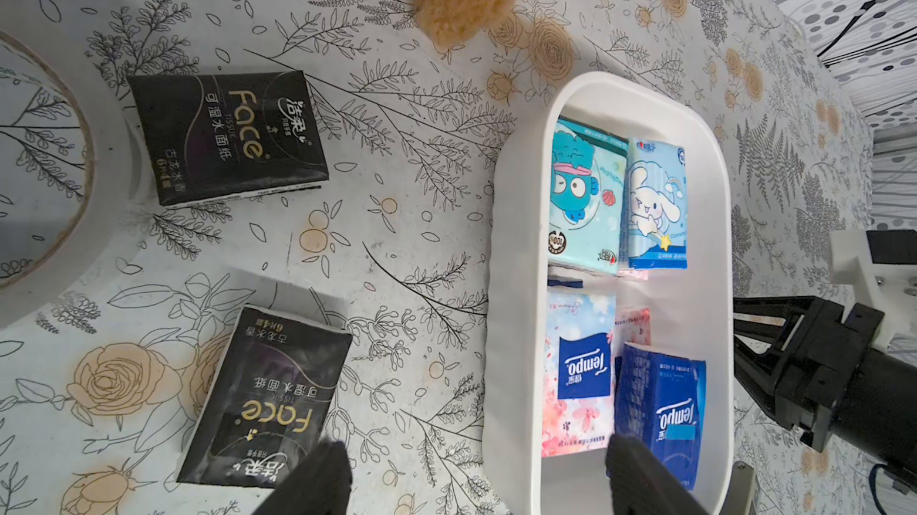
For someone looking through this camera's viewfinder, is the tissue packet at (653, 239) on their right or left? -> right
If the camera were pointing due north, would the tissue packet at (653, 239) be west or east of the black packet at (266, 408)? -> east
If the picture were flipped upside down, would the black packet at (266, 408) be above the tissue packet at (653, 239)? -> yes
To lose sight of the black packet at (266, 408) as quickly as possible by panning, which way should the camera go, left or right? -> right
